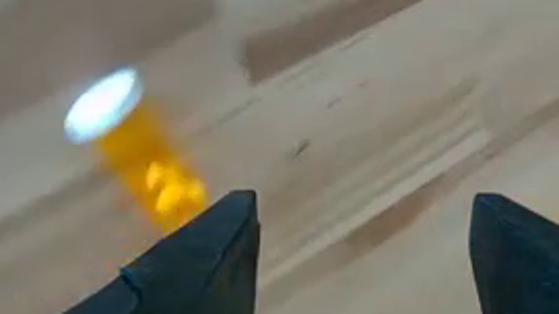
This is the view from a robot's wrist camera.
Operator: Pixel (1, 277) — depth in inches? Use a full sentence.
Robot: The distance from the camera to pixel (1, 277) is 10.6 in.
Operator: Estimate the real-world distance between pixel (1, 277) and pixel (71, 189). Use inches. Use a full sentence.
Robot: The estimated distance from pixel (71, 189) to pixel (1, 277) is 1.7 in.
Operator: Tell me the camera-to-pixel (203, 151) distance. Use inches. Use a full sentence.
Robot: Pixel (203, 151) appears at a camera distance of 11.4 in.
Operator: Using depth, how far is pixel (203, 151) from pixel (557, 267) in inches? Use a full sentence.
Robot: From pixel (203, 151) to pixel (557, 267) it is 8.8 in.
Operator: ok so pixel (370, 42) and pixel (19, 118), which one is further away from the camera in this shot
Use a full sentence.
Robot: Comparing pixel (19, 118) and pixel (370, 42), the more distant object is pixel (370, 42).
